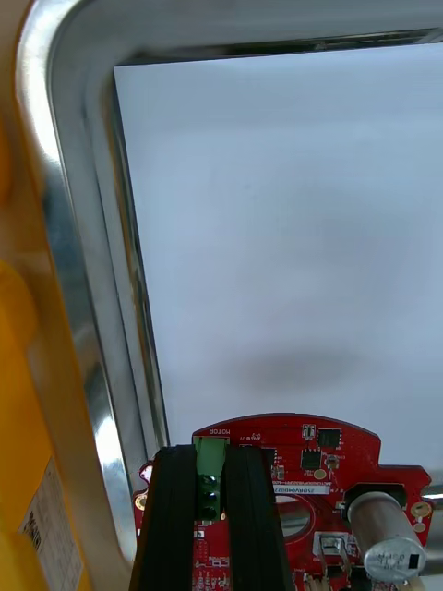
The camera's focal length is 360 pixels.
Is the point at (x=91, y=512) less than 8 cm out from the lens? No.
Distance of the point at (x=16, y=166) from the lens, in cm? About 13.5 cm.
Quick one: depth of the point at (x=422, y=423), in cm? About 18.1 cm.
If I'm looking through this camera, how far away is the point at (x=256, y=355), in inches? About 6.5 in.
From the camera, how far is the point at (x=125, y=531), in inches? About 6.6 in.
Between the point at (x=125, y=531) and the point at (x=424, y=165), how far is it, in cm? About 20.6 cm.
